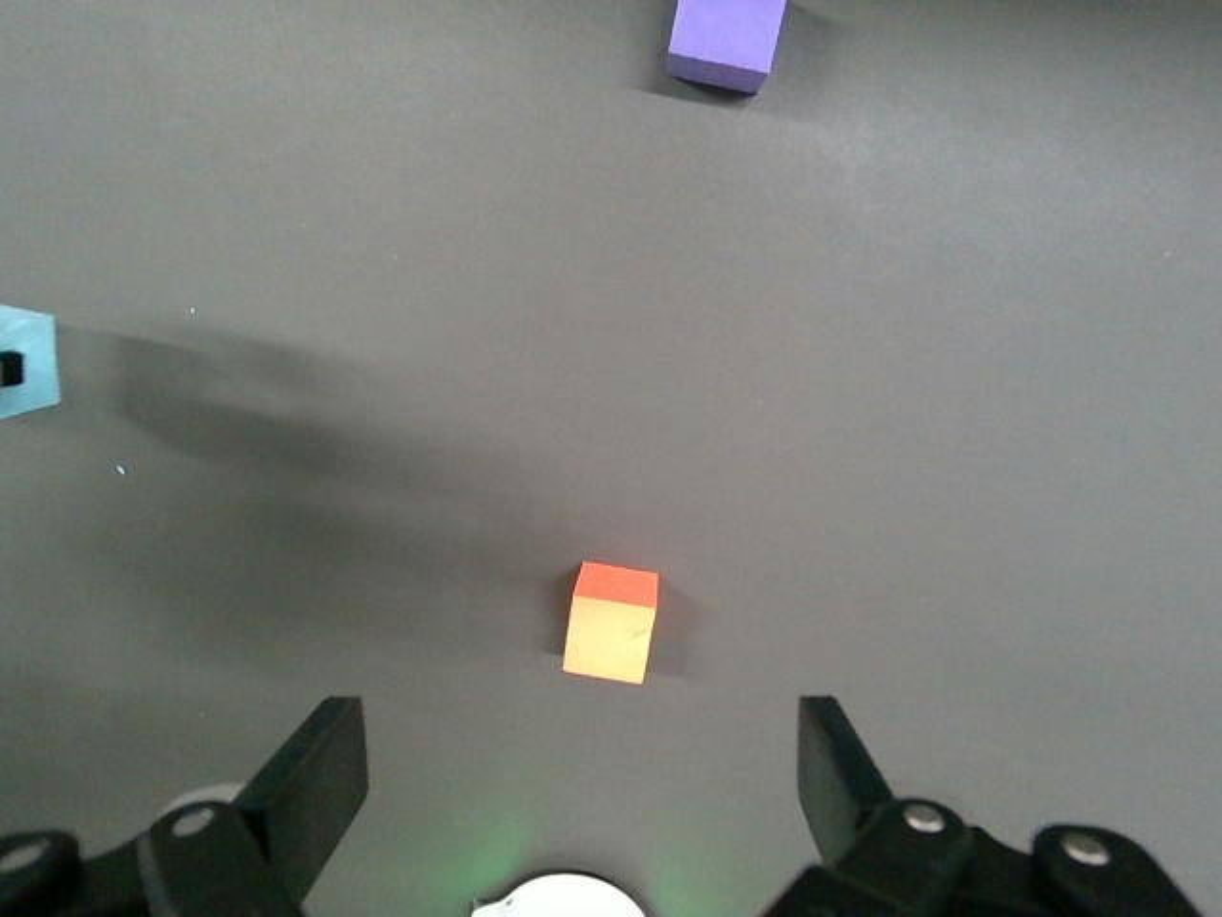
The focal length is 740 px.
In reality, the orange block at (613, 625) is 62 mm wide.
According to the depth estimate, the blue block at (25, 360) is 531 mm from the camera.
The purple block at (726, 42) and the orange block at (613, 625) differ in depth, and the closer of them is the purple block.
